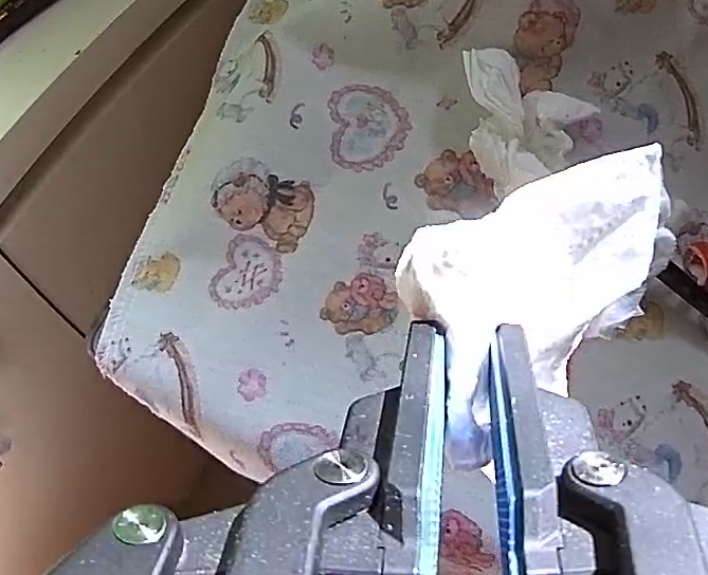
- Which has the lower depth value, the spot at pixel [239, 548] or the spot at pixel [95, 151]?
- the spot at pixel [239, 548]
- Depth of the spot at pixel [467, 162] minus depth of the spot at pixel [322, 378]? Report lengths in centimetres. Spell it out.
- three centimetres
- Please estimate how far the spot at pixel [322, 378] lies from the spot at pixel [95, 151]. Report lengths in centimetres. Spell it out.
- eighteen centimetres
- Do you think the spot at pixel [666, 315] or the spot at pixel [246, 187] is closer to the camera?
- the spot at pixel [666, 315]
- Quick one: depth of the spot at pixel [562, 71]? Report lengths in centimetres. Spell it out.
- twenty-three centimetres
- Please determine how far apart the spot at pixel [239, 548] and the spot at pixel [666, 315] are. Report lengths in centimetres. Spell it out.
- eighteen centimetres
